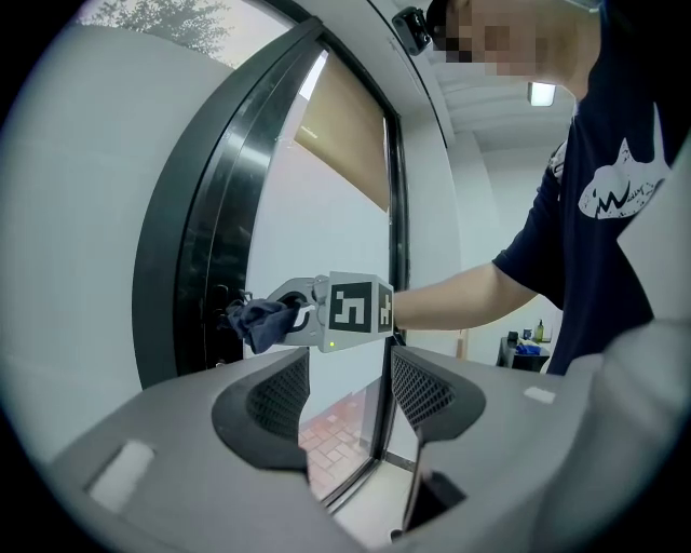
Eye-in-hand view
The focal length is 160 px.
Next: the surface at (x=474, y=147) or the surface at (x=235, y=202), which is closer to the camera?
The surface at (x=235, y=202).
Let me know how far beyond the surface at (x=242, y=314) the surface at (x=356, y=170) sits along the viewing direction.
About 38.4 cm.
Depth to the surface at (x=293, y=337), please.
21.2 cm.
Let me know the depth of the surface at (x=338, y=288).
Its depth is about 17.9 cm.
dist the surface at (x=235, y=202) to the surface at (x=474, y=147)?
182.9 cm
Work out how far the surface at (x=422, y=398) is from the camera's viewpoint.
That's 6.1 cm.
